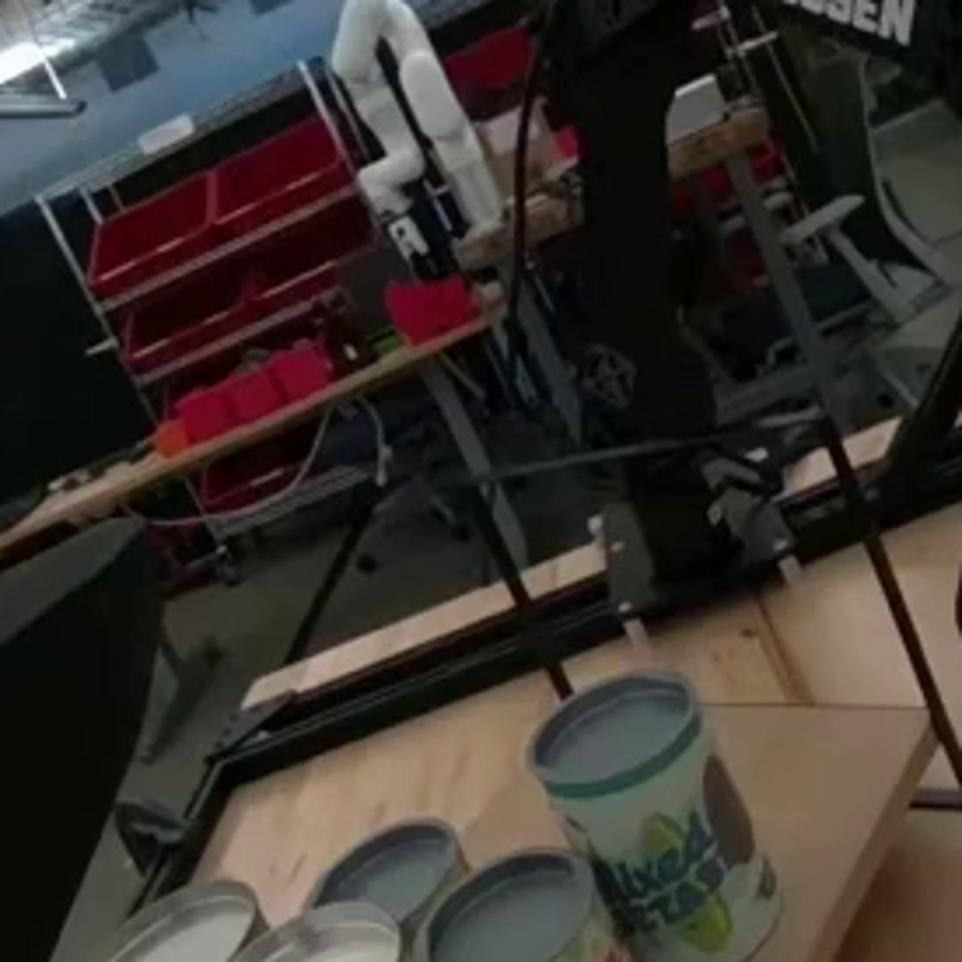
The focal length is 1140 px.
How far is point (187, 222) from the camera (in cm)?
453.2
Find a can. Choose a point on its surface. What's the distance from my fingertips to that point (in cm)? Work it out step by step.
Where the fingertips would meet: at (591, 587), depth ~ 11.0 cm
Can: at (645, 799), depth ~ 37.4 cm
Ahead = object depth - fingertip depth = 37.4 - 11.0 = 26.4 cm
Right of the fingertips ~ 4.2 cm
Down from the fingertips ~ 11.7 cm
Straight-line distance = sqrt(ahead**2 + right**2 + down**2) = sqrt(26.4**2 + 4.2**2 + 11.7**2) = 29.2 cm
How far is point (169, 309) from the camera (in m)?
4.327
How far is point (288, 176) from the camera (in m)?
4.540
